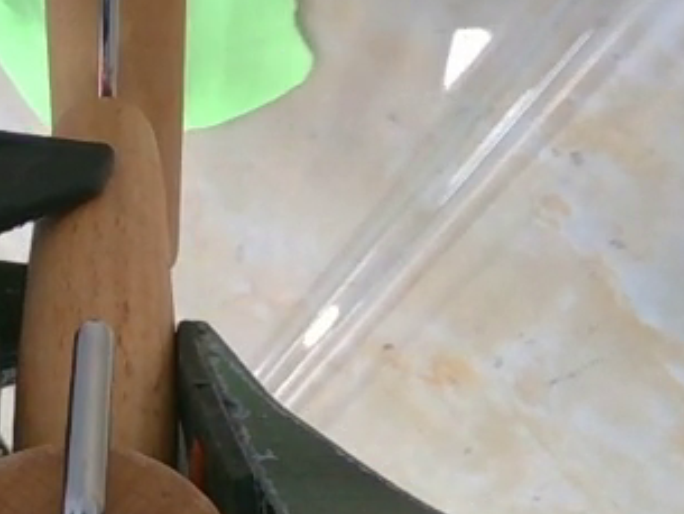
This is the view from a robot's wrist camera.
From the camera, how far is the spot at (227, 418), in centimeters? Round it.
Its depth is about 11cm.

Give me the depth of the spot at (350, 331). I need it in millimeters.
It's roughly 296mm from the lens.

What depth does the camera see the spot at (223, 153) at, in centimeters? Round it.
Looks like 30cm.

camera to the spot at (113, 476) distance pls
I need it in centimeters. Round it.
The depth is 9cm.

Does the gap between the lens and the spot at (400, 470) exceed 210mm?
Yes

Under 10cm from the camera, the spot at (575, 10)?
No

